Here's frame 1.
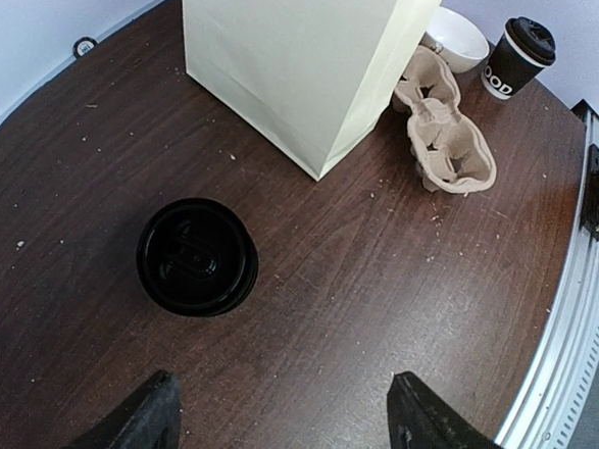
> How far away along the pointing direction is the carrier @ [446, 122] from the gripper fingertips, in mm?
311 millimetres
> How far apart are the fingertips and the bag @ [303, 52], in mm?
225 millimetres
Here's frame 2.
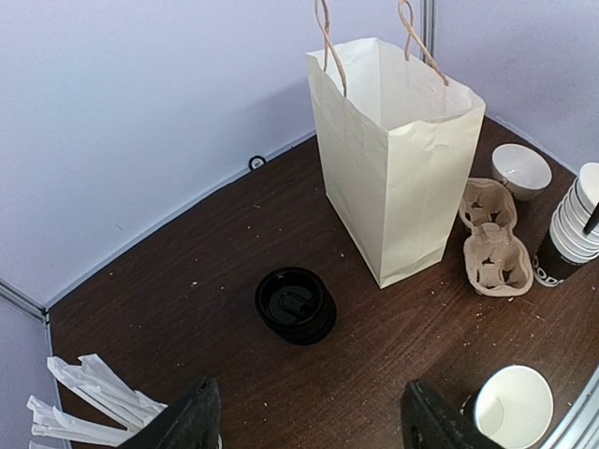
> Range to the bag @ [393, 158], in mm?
257 millimetres
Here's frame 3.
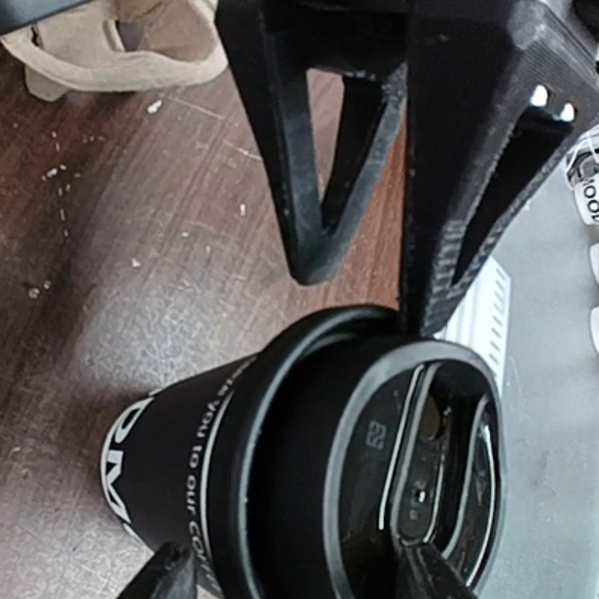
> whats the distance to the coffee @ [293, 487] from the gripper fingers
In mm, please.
23 millimetres
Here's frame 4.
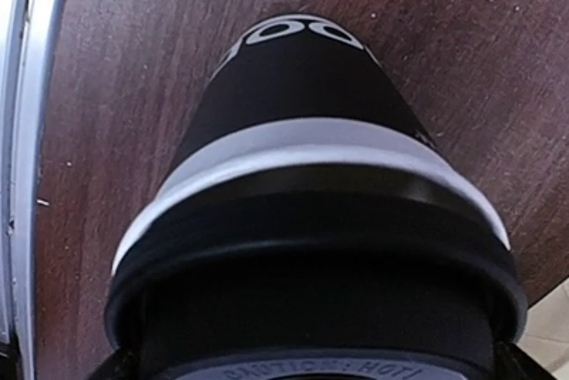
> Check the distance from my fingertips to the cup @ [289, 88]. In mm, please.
63 millimetres
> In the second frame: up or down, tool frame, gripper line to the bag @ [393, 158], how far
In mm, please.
40 millimetres up
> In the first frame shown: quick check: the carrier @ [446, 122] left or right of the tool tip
Right
